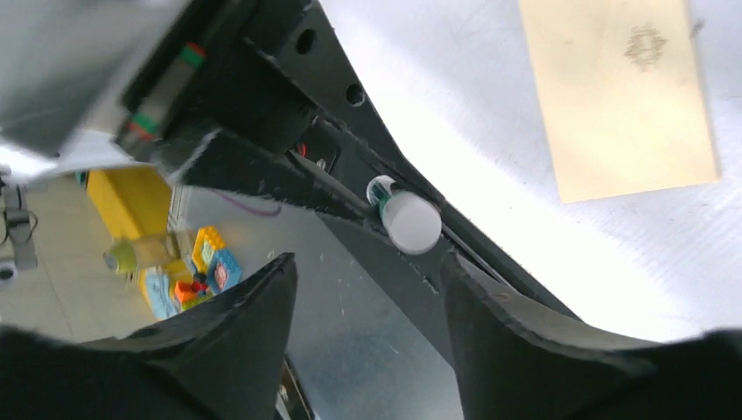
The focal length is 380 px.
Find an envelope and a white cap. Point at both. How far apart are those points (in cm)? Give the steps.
Envelope: at (612, 50), depth ≈ 30.1 cm
White cap: at (410, 218), depth ≈ 14.3 cm
Gap across the image ≈ 22.3 cm
Depth gap = 30.1 - 14.3 = 15.8 cm
Distance = sqrt(gap across the image^2 + depth gap^2) = sqrt(22.3^2 + 15.8^2) = 27.3 cm
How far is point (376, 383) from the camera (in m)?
0.565
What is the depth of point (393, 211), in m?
0.149
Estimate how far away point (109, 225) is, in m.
2.497
